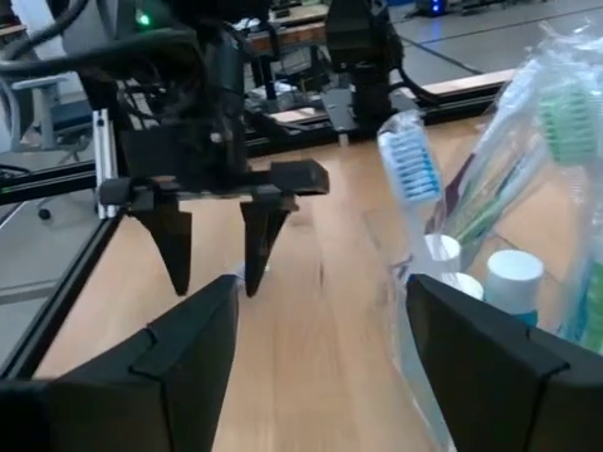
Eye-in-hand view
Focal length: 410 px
| closest between the spot at 5,293 and the spot at 380,173 | spot at 380,173 |
| the spot at 372,241 distance from viewpoint (inches) | 15 |
| depth to the spot at 141,280 (inches) | 15 |
| measured depth of the spot at 363,93 (inches) | 22 |
| foreground pick, the spot at 221,77 vs the spot at 55,230 | spot at 221,77 |
